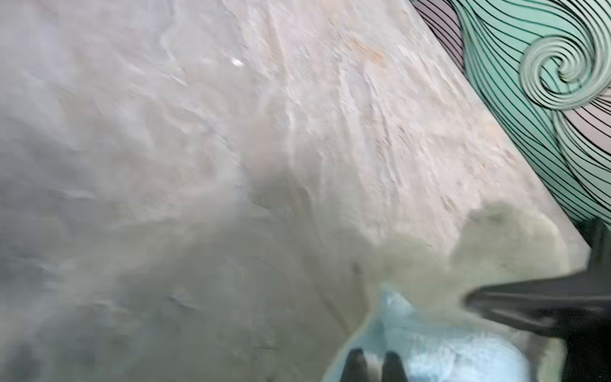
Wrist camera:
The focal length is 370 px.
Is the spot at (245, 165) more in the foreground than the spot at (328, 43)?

Yes.

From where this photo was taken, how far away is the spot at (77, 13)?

12.0 inches.

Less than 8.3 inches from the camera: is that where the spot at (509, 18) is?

No.

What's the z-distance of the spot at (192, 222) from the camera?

11.3 inches.

